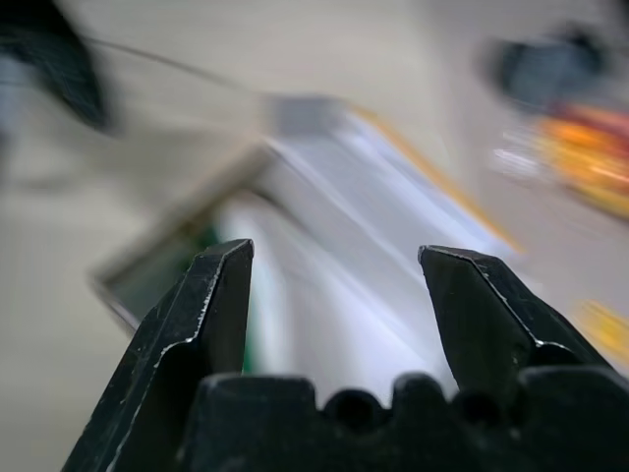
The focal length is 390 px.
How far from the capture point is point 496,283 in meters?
0.072

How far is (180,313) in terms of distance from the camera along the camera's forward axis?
6.5 cm

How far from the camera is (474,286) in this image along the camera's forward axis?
76 mm

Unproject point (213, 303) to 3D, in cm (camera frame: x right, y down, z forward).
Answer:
(-1.7, 1.2, 6.7)

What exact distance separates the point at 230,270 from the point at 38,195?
259mm

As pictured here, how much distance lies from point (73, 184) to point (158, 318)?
260 mm

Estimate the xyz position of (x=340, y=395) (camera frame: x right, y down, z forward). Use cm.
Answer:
(0.5, 2.5, 6.1)

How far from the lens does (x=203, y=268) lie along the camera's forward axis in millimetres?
75

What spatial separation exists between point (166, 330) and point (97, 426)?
16 mm

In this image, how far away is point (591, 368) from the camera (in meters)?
0.057

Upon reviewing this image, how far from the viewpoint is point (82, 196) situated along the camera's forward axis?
27.3 centimetres

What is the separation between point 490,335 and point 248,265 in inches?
2.20

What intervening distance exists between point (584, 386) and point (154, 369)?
6.3 cm

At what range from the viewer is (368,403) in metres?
0.060

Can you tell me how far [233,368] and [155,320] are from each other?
0.77 inches

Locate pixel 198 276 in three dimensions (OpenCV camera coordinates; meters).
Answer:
(-0.021, 0.008, 0.072)

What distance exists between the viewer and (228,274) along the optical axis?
0.076m

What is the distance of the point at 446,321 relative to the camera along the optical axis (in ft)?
0.297
